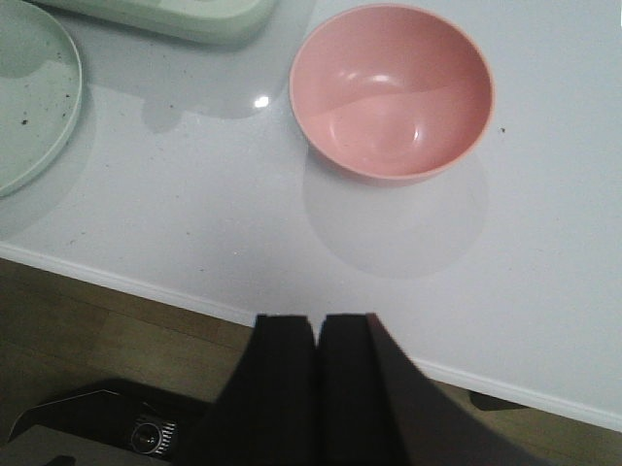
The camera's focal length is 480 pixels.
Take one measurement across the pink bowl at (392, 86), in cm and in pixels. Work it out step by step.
Actual size ≈ 13.1 cm
Opposite edges: (301, 47), (478, 136)
Size in the image = √((478 - 301)² + (136 - 47)²) = 198 px
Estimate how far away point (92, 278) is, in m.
0.332
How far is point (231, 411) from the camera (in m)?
0.076
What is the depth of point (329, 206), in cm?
34.9
